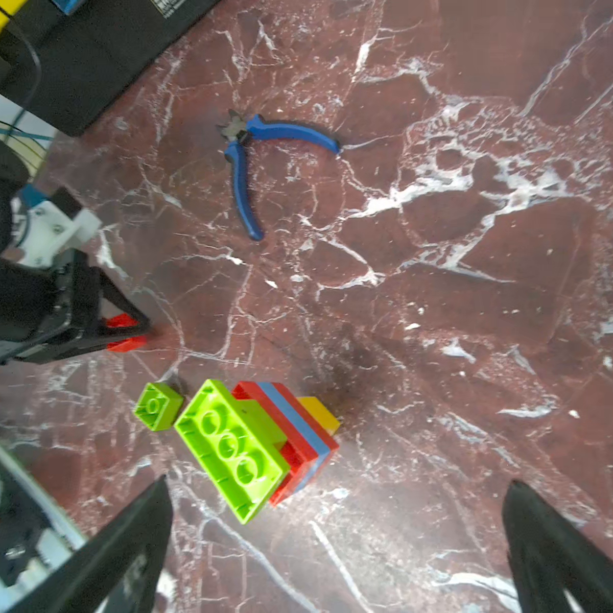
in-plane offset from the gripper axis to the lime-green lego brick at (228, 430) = Left: 0.058 metres and down: 0.051 metres
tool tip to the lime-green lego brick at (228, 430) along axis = 0.072 metres
